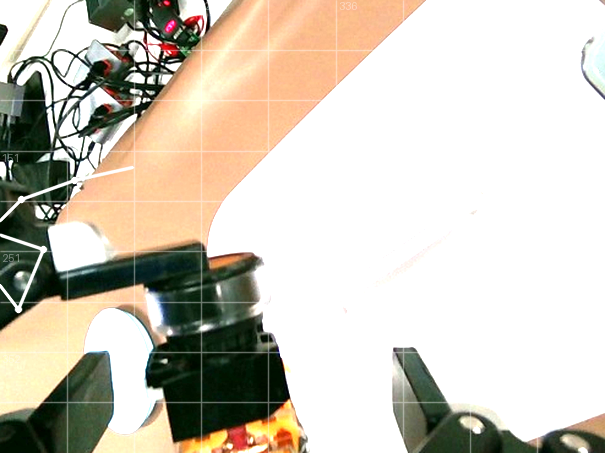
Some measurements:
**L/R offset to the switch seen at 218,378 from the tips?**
0.9 centimeters left

